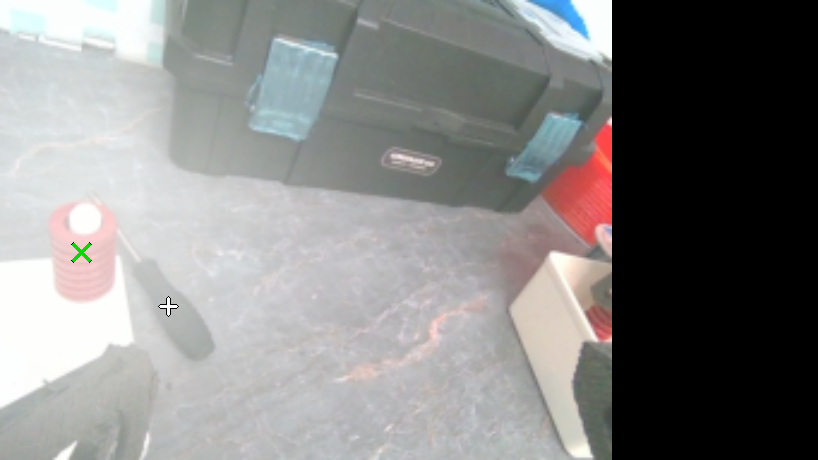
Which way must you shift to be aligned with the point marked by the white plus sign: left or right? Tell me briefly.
Left, as far as I can tell.
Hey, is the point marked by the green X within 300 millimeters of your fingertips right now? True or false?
true
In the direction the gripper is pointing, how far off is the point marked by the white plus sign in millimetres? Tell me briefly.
156 millimeters forward.
